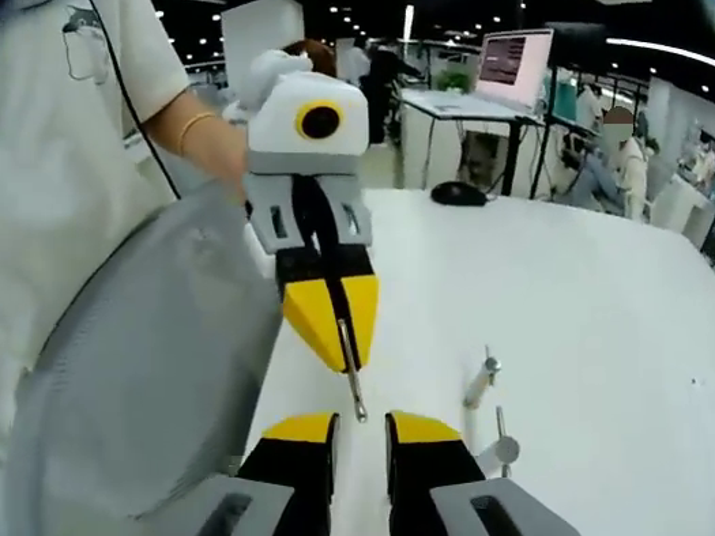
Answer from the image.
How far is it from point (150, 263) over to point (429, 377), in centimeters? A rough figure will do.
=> 28 centimeters.
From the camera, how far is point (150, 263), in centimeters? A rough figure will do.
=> 22 centimeters.
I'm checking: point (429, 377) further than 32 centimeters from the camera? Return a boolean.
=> False
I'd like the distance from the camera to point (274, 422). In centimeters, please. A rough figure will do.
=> 22 centimeters.
